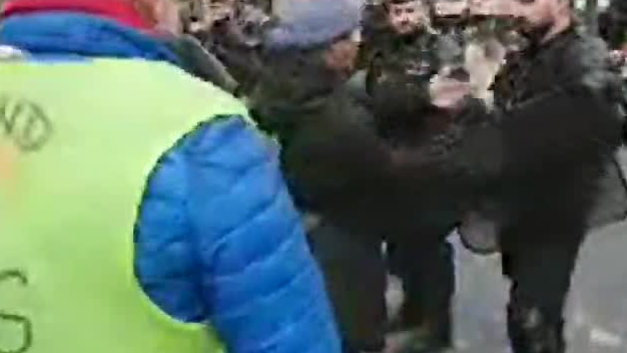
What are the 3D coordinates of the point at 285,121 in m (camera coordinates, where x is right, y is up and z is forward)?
(-0.07, 0.13, 3.96)

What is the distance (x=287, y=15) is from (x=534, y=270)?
1.51 metres

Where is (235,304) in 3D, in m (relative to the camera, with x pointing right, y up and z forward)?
(-0.10, -0.17, 2.11)

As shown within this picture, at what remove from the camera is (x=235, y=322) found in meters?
2.12

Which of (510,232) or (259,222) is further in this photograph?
(510,232)

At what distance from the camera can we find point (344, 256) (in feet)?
12.7

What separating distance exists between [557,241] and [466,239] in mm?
413

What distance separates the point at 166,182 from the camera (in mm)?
2041

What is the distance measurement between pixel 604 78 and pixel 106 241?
3161mm

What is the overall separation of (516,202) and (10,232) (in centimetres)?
319

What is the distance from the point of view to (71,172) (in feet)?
6.78

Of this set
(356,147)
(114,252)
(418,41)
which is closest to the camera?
(114,252)

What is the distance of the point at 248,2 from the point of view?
859 inches

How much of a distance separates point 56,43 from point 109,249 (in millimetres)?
311

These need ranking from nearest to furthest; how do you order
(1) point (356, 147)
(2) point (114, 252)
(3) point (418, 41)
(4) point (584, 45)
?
(2) point (114, 252) → (1) point (356, 147) → (4) point (584, 45) → (3) point (418, 41)

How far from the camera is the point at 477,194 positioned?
4.87 metres

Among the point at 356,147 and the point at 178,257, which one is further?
the point at 356,147

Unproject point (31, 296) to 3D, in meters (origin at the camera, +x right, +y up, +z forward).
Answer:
(-0.37, -0.16, 2.11)

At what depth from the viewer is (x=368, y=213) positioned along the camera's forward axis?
3.90 metres

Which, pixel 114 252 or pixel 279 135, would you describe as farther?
pixel 279 135

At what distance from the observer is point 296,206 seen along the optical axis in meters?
3.83

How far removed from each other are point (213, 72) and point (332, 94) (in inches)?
11.6

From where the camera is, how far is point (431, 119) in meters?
5.12
